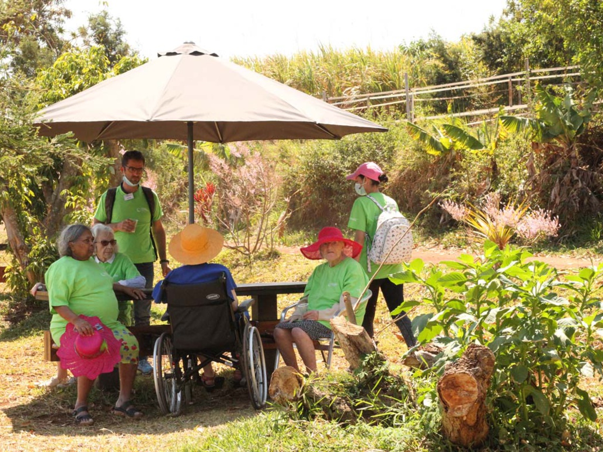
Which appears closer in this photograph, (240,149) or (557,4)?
(557,4)

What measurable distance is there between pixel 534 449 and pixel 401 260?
99.2 inches

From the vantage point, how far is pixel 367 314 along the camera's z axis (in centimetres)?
614

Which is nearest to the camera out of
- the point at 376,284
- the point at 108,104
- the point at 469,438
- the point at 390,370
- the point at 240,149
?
the point at 469,438

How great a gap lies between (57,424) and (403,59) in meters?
20.2

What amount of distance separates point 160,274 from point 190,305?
821 centimetres

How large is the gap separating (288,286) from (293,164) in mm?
12772

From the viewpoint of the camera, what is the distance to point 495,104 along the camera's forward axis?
68.3 ft

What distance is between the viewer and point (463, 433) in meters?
3.47

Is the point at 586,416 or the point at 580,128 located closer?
the point at 586,416

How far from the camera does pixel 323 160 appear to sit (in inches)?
685

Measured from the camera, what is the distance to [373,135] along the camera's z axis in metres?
17.4

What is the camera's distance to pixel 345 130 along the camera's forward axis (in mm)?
6191

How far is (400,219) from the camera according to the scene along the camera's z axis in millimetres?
5933

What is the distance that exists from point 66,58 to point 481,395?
29.2 feet

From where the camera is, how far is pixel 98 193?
34.4ft

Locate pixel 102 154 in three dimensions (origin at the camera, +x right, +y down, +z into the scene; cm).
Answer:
(-275, -99, 1025)

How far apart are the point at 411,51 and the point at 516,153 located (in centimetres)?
1649

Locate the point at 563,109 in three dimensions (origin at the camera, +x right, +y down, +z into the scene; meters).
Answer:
(4.18, -1.86, 11.96)

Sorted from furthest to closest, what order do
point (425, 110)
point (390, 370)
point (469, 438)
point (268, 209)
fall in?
1. point (425, 110)
2. point (268, 209)
3. point (390, 370)
4. point (469, 438)

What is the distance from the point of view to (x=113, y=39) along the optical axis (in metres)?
26.4

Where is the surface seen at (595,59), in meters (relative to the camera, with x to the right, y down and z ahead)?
(4.31, -2.45, 11.02)

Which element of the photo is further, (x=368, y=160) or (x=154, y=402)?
(x=368, y=160)
